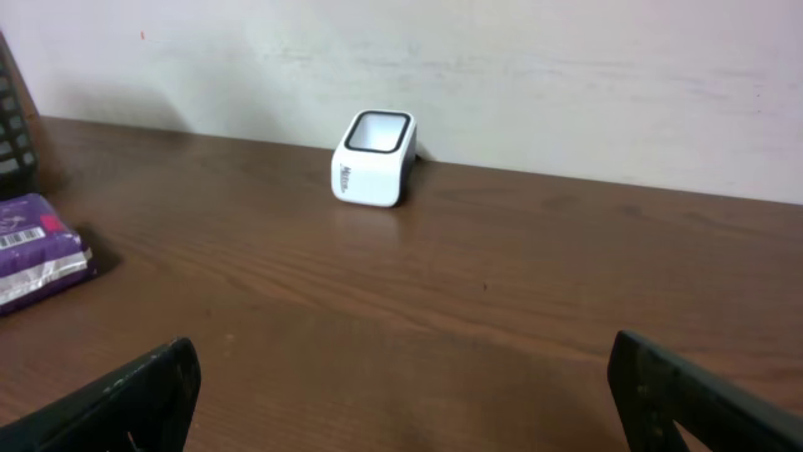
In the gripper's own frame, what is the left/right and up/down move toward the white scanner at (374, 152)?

Left by 0.031 metres / down by 0.052 metres

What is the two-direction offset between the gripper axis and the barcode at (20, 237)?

Left by 0.338 metres / down by 0.089 metres

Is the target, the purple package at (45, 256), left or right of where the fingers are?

Left

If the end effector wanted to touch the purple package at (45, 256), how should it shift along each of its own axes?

Left by 0.312 metres / down by 0.102 metres / forward by 0.237 metres

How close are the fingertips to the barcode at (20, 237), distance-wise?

0.428 metres

